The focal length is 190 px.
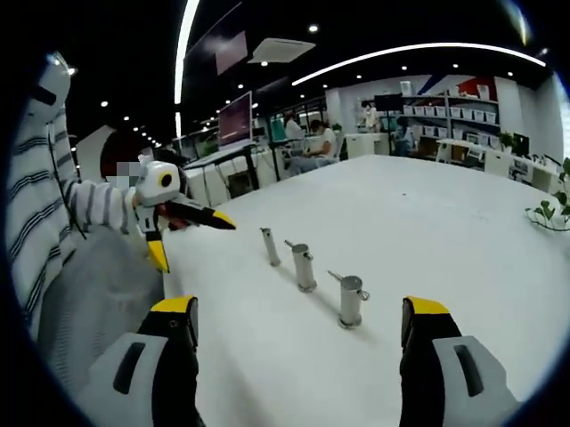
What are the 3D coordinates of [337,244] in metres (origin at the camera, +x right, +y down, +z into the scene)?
(0.074, 0.048, 0.317)

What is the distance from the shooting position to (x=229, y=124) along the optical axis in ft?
2.759

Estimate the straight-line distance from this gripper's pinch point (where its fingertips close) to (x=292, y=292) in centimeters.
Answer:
11.7

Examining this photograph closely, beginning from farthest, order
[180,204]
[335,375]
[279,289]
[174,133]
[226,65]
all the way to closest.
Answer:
[174,133] → [226,65] → [180,204] → [279,289] → [335,375]

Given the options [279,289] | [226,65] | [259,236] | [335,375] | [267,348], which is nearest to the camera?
[335,375]

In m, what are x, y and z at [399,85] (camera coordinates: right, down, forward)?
(2.962, -3.690, 3.746)

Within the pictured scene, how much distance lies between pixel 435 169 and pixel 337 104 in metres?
5.627

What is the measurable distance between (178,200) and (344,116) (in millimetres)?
6132

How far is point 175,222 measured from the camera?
319mm

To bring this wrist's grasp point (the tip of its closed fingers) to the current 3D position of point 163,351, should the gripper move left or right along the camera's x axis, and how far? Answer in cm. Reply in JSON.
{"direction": "left", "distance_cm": 5.7}

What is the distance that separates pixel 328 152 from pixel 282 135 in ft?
2.438

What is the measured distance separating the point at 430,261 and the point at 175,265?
464mm

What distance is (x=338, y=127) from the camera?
13.406 feet

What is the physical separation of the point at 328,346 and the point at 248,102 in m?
0.850

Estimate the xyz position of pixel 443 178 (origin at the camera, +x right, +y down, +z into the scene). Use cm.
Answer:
(56.4, -14.4, 53.6)

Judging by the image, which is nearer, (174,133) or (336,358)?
(336,358)

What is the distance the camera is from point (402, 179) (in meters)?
0.580

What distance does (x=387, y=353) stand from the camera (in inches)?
5.13

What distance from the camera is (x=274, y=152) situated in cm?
202.9

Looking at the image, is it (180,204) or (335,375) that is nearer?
(335,375)

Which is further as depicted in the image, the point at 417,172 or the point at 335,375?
the point at 417,172

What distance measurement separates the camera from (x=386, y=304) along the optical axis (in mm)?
185

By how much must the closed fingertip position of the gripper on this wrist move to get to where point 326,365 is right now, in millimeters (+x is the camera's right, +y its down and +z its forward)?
(26, 80, 11)

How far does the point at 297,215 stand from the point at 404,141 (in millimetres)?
4157

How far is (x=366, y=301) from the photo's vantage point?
0.198m

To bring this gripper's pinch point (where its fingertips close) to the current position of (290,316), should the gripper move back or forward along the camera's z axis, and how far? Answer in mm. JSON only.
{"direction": "forward", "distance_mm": 74}

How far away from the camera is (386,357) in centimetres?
12.7
